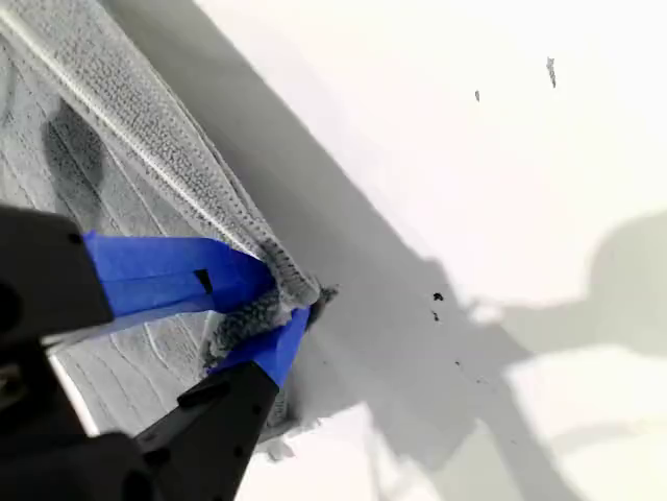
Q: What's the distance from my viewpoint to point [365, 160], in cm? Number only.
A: 16.3
